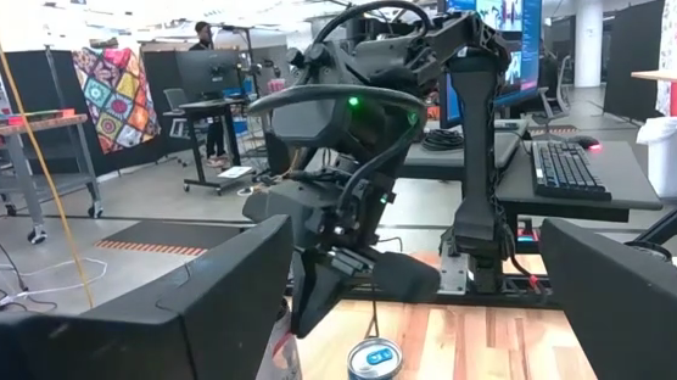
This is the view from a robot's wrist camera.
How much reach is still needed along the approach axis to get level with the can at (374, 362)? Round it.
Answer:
The can at (374, 362) lies ahead of the gripper tips, along the gripper axis, by 18 centimetres.
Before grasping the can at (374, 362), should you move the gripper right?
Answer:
No
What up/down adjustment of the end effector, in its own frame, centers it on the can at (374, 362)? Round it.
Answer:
The gripper's vertical error to the can at (374, 362), expressed in its own frame, is 24 centimetres down.
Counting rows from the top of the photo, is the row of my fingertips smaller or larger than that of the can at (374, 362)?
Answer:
The row number is smaller for the fingertips.
